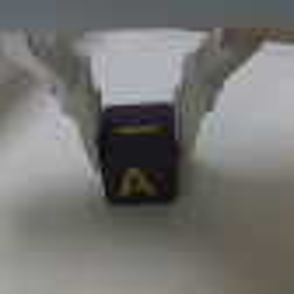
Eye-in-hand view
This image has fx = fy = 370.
The purple block seen at [138, 148] — how wide is it in reality?
[A] 1.4 inches
[B] 5.1 inches
[C] 3.3 inches
[D] 2.2 inches

A

